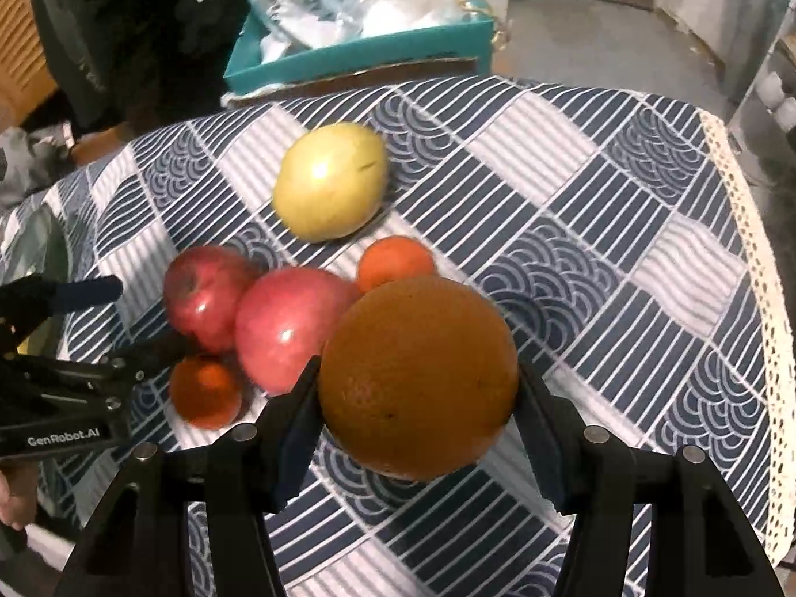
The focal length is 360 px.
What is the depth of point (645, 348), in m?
0.18
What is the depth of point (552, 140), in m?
0.24
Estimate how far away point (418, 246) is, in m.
0.19
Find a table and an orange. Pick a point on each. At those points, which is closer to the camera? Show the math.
Table: at (637, 248), depth ≈ 20.7 cm
Orange: at (418, 375), depth ≈ 8.4 cm
Comparison: 8.4 < 20.7
Closer to the camera: orange
